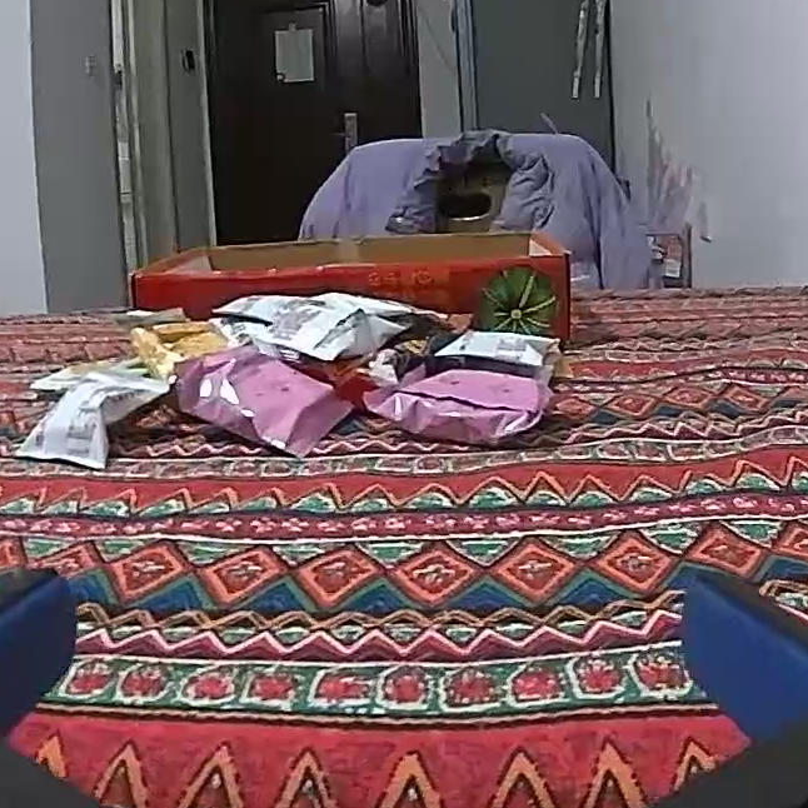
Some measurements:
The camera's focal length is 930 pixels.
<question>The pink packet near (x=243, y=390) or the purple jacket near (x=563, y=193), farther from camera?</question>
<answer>The purple jacket.</answer>
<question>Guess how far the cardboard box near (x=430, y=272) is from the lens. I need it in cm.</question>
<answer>65.8 centimetres.</answer>
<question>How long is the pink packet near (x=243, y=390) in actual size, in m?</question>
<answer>0.089 metres.</answer>
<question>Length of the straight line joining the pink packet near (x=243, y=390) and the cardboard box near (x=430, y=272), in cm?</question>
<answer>21.6 centimetres.</answer>
